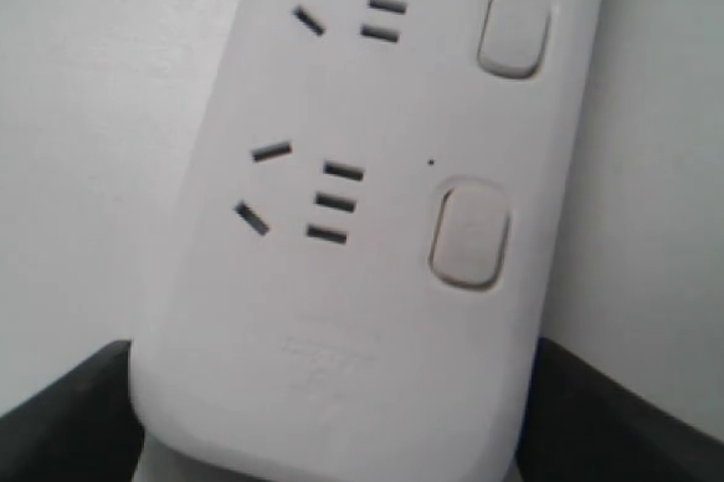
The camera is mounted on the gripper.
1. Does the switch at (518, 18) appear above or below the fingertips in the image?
Above.
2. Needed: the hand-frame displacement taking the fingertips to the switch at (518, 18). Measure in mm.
37mm right, then 71mm up, then 29mm forward.
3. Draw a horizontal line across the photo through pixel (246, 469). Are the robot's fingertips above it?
Yes.
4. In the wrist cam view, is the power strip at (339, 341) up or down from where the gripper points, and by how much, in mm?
19mm up.
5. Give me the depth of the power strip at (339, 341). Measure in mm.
~105mm.
